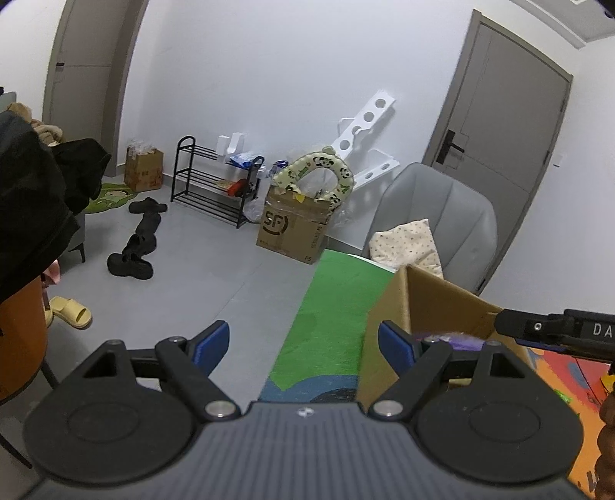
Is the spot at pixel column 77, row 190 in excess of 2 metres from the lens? Nope.
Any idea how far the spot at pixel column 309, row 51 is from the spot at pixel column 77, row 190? ~1.59 metres.
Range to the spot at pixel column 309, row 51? ~1.53 metres.
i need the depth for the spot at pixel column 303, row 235 ~1.75 metres.
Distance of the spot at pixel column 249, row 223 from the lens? ~2.06 metres.
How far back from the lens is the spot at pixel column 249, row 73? ~1.67 metres.
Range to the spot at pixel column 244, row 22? ~1.50 metres.
